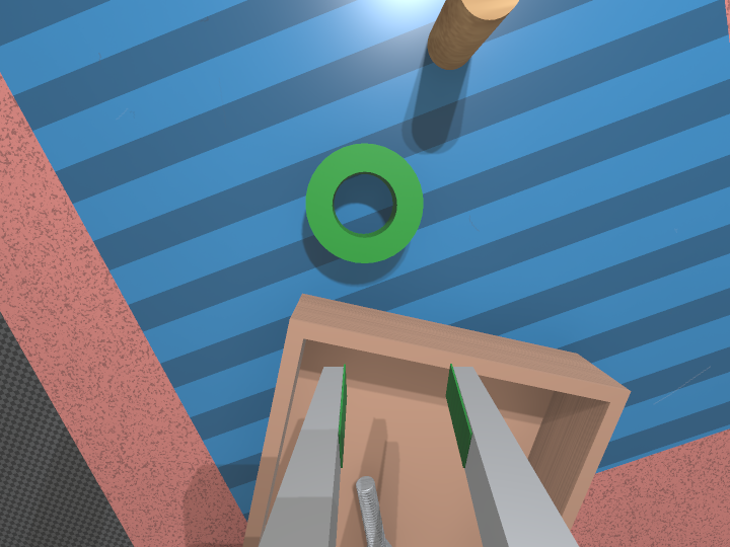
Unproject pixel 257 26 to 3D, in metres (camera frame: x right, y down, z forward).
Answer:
(-0.053, -0.120, 0.173)

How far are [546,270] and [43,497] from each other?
4.582ft

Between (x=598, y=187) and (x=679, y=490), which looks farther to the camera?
(x=679, y=490)

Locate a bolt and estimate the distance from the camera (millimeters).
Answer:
(371, 513), 217 millimeters

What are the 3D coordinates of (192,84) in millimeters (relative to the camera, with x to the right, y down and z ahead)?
(-86, -94, 178)

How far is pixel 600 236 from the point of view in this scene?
0.203 metres

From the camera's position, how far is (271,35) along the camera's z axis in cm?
17.5

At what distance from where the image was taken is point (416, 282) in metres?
0.204

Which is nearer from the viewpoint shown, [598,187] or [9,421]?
[598,187]

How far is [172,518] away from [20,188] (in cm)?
21.7

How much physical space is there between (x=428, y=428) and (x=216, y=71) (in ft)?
0.762

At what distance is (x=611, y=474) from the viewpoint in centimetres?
23.9

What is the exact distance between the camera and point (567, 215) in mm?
199

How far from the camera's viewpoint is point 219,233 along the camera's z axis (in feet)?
0.637

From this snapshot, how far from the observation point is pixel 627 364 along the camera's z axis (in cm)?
22.1

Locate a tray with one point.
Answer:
[418,422]

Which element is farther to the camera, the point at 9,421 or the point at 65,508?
the point at 65,508

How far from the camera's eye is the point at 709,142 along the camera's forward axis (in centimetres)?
19.3

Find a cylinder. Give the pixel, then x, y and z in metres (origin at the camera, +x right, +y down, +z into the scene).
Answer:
(464, 29), at (0.039, -0.096, 0.140)

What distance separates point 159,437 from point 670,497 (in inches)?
13.47
